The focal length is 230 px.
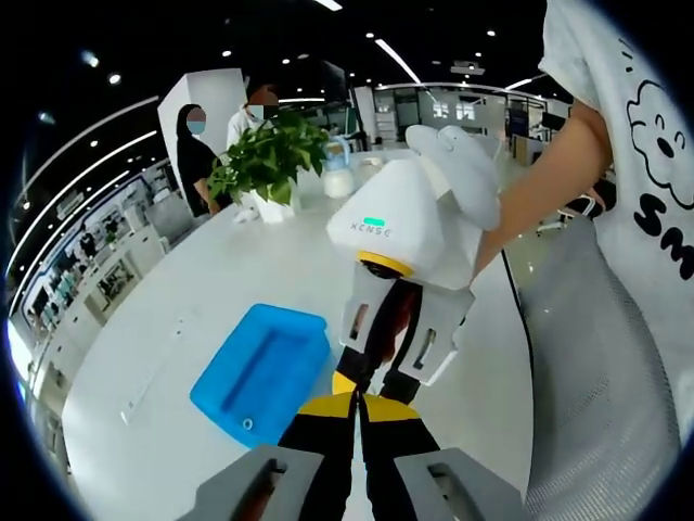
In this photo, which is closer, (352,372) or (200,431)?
(352,372)

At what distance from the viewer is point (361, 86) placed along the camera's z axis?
12.271 feet

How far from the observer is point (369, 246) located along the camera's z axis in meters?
0.11

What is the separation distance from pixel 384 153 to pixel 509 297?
1230 millimetres

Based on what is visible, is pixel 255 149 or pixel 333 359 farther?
pixel 255 149

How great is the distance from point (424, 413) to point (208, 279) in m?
0.55

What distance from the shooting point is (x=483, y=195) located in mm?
98

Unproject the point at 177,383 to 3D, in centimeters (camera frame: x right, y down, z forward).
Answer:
(-30.7, 17.0, 26.8)

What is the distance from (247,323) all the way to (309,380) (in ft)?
0.39

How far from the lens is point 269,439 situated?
17.5cm

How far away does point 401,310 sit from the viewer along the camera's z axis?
175 millimetres

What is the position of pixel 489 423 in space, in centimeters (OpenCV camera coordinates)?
(13.7, 15.1, 18.4)

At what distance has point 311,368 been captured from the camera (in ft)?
0.84

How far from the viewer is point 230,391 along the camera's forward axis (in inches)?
9.75

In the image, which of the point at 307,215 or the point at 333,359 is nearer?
the point at 333,359

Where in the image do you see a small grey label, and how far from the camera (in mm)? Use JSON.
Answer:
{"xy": [374, 228], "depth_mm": 104}

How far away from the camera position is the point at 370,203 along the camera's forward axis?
0.11 meters

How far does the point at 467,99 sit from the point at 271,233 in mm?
5347
